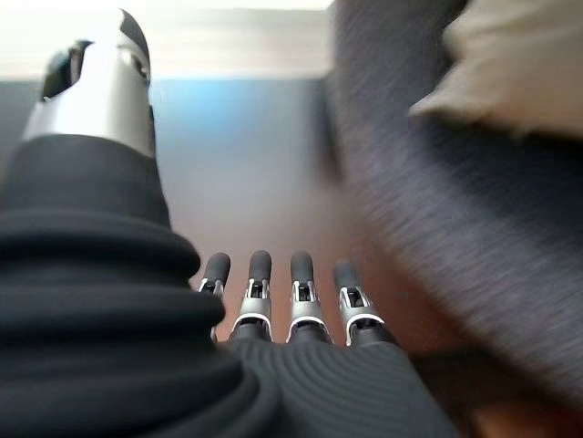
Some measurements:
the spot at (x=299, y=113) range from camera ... 0.519 m
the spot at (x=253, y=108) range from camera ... 0.506 m
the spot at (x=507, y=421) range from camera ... 0.600 m
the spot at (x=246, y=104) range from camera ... 0.504 m
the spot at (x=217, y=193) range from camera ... 0.508 m
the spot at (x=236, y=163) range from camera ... 0.509 m
